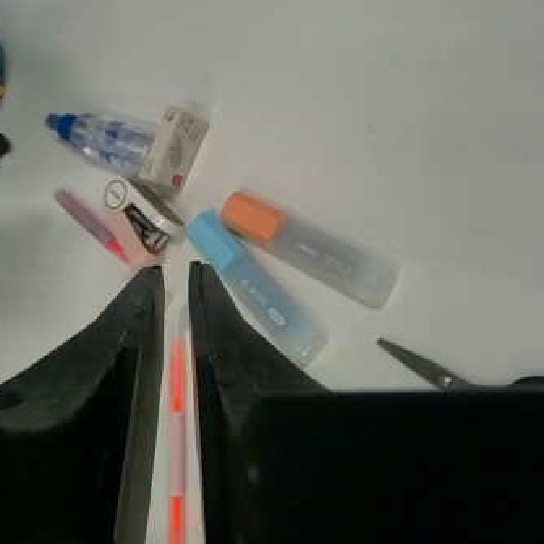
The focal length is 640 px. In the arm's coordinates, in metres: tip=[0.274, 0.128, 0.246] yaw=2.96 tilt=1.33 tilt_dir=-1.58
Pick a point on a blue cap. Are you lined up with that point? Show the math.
Blue cap: at (208, 233)
Going straight down, the gripper lands at: (452, 373)
Offset right in the picture ≈ -0.130 m
Offset up in the picture ≈ 0.094 m
Picture right, in the arm's axes = (cos(yaw), sin(yaw)) = (cos(2.96), sin(2.96)) = (-0.984, 0.181)
Picture up, in the arm's axes = (-sin(yaw), cos(yaw)) = (-0.181, -0.984)
Move = offset right × picture right + offset up × picture up = -0.130 × (-0.984, 0.181) + 0.094 × (-0.181, -0.984) = (0.111, -0.116) m
Target = tip + move = (0.274, 0.128) + (0.111, -0.116) = (0.385, 0.012) m
Distance to move = √(0.111² + (-0.116)²) = 0.161 m
Lined up (within 0.02 m)? 0.161 ≥ 0.02, so no
